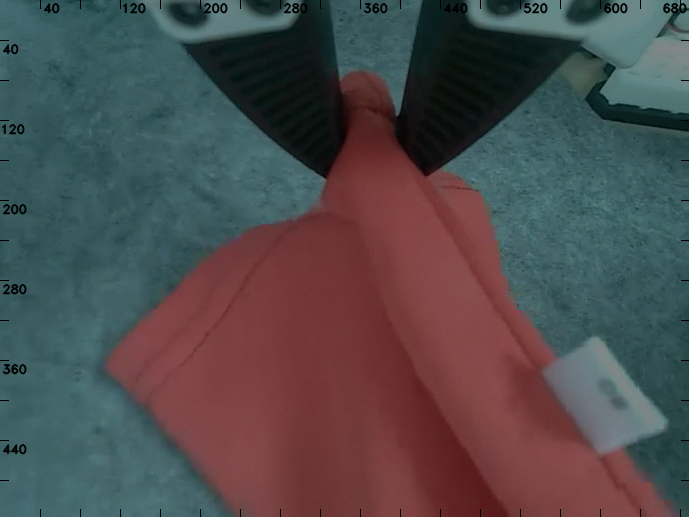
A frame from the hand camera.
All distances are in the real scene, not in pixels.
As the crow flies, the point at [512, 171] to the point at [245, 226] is 4.9in.
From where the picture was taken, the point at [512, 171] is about 8.8in away.
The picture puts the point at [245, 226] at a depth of 7.9in.
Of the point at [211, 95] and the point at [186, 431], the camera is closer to the point at [186, 431].
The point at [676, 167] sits 9.1in from the camera.
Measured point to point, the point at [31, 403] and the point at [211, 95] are 6.0in apart.
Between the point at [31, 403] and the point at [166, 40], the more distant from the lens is the point at [166, 40].
